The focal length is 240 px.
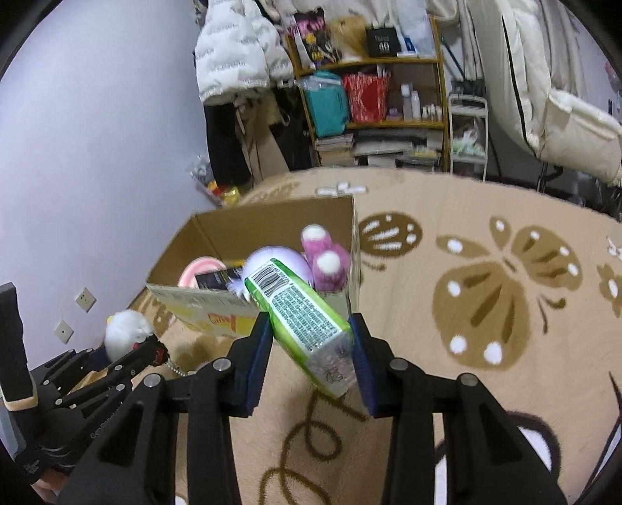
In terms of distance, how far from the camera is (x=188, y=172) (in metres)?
1.10

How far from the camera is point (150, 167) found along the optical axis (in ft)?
3.10

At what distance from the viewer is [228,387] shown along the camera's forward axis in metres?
0.07

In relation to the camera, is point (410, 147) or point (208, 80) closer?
point (208, 80)

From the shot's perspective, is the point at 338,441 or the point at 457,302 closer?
the point at 338,441

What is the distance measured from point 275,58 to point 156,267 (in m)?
1.02

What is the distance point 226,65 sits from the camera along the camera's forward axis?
669mm

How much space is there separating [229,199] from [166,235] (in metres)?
0.40

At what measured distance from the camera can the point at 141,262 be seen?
3.299 feet

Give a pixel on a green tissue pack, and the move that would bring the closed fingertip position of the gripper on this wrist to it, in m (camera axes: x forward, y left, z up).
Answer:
[299,311], offset (-0.021, 0.006, 0.012)

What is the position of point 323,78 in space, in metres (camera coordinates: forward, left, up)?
(0.888, -0.062, 0.837)

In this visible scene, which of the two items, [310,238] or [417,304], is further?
[417,304]

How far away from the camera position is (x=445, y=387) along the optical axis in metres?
0.06

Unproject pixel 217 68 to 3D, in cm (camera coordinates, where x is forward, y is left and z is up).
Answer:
(66.8, 36.4, 73.9)

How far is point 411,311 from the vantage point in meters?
0.27

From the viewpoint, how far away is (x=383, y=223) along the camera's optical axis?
1.308 ft

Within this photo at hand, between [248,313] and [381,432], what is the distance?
17.9cm

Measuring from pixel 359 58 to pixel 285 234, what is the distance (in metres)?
1.06
